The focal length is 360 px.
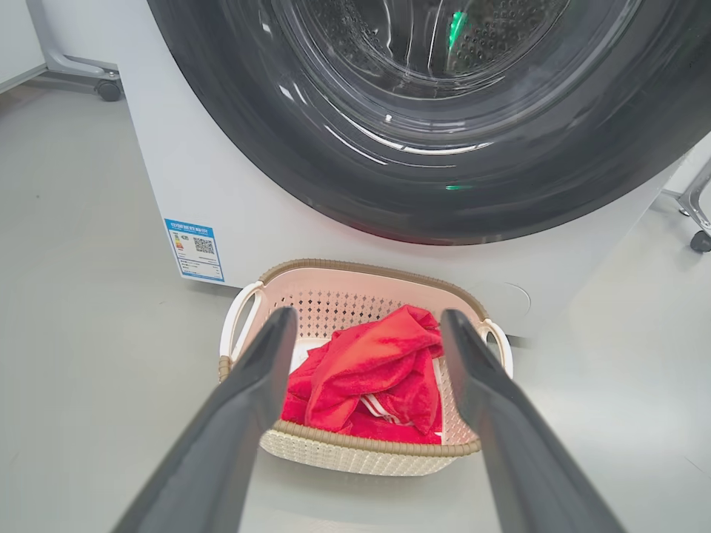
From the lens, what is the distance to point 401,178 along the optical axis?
0.352m

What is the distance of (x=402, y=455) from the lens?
297 millimetres

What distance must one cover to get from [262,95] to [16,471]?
16.16 inches

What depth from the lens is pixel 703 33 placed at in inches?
8.80

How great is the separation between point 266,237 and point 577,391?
552mm

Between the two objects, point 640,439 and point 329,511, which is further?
point 640,439

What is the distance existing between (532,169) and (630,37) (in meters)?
0.114

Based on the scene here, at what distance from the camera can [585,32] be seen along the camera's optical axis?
0.933ft

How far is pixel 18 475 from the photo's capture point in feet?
1.063

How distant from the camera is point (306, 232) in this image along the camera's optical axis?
448mm

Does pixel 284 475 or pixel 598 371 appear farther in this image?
pixel 598 371

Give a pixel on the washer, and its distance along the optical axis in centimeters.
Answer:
(234, 208), 43.6 centimeters

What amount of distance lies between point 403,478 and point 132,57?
0.511m

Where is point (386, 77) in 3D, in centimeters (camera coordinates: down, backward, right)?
(-18.1, -35.2, 3.0)

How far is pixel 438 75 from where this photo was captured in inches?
13.60

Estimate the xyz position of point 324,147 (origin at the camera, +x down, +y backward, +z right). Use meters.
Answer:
(-0.111, -0.344, -0.029)

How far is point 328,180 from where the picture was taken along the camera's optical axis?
1.177 ft
